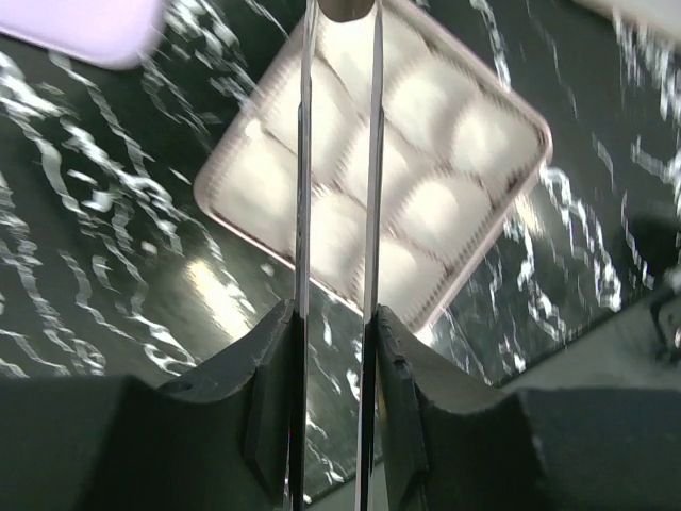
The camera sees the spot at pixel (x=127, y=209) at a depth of 30.7cm.
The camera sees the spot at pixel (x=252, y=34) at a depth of 29.9cm.
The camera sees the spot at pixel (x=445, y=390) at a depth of 7.4cm.
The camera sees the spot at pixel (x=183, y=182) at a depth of 30.9cm.
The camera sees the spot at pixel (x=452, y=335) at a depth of 35.9cm.
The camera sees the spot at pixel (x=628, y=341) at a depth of 38.1cm.
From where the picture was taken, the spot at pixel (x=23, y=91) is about 28.6cm away.
